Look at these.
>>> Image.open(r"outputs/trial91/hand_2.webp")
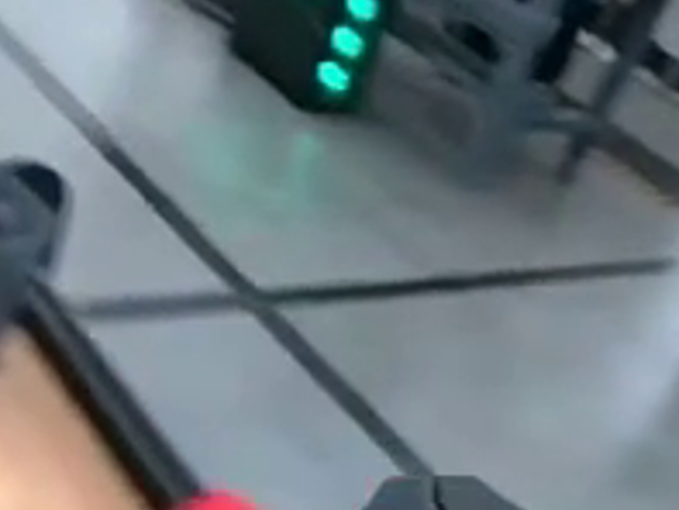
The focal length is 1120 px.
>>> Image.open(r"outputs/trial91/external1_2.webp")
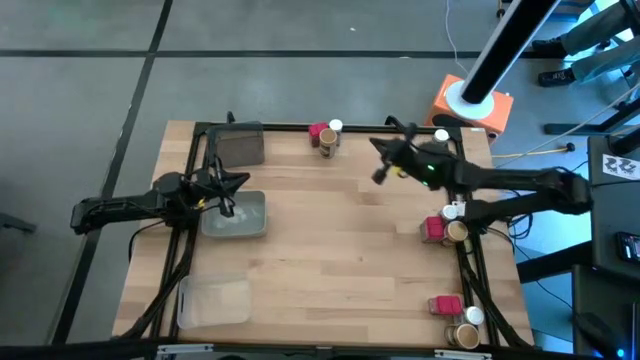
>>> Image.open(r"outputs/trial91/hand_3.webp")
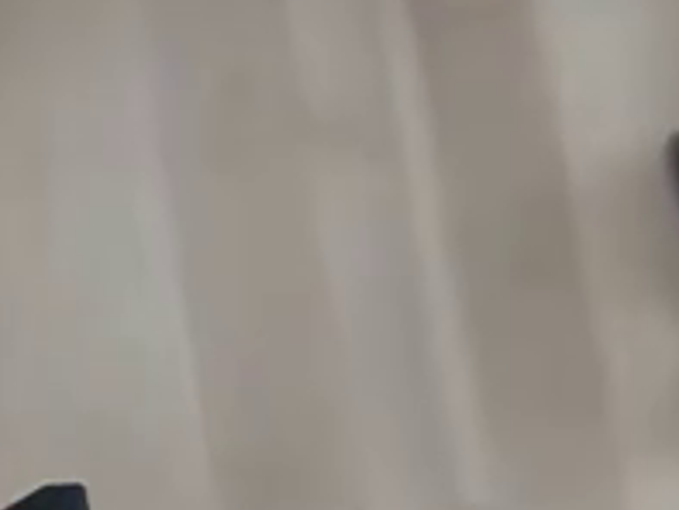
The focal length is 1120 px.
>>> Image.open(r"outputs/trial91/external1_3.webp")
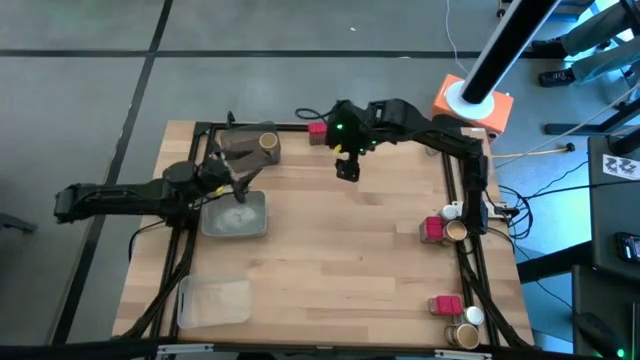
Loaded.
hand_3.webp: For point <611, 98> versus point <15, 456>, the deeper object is point <611, 98>.
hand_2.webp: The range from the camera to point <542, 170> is 415 cm.
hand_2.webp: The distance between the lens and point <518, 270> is 325 cm.
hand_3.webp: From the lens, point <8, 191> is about 38 cm away.
